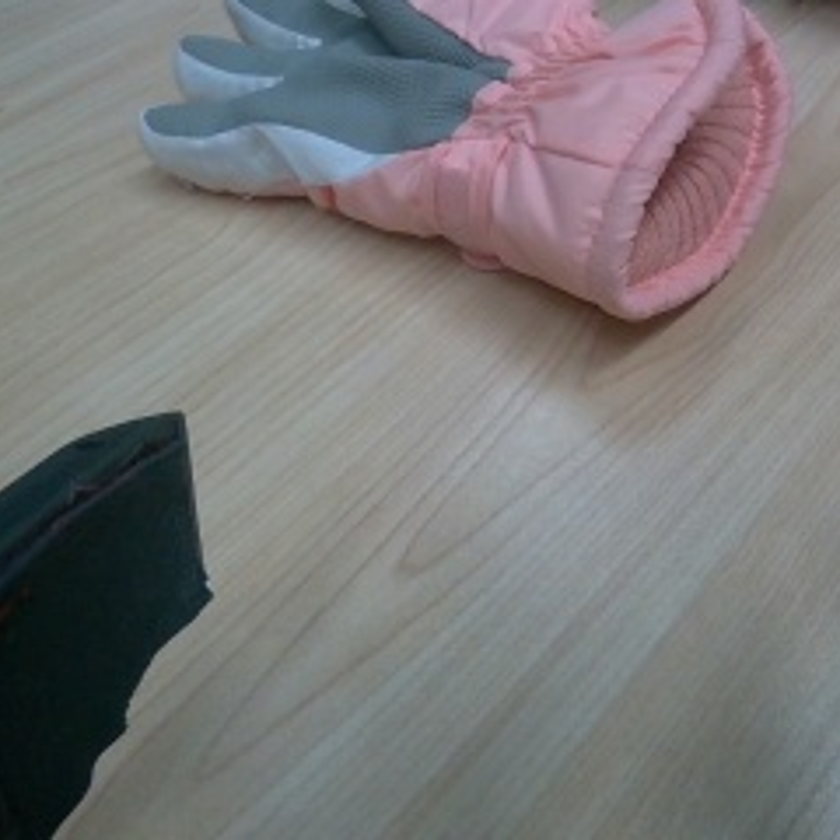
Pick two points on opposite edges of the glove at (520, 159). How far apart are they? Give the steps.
Real size: about 19.0 cm
Edge pixels: (155, 159), (778, 159)
Size in pixels = 778 - 155 = 623 px
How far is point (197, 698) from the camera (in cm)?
14.1
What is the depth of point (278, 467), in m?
0.173
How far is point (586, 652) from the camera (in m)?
0.138
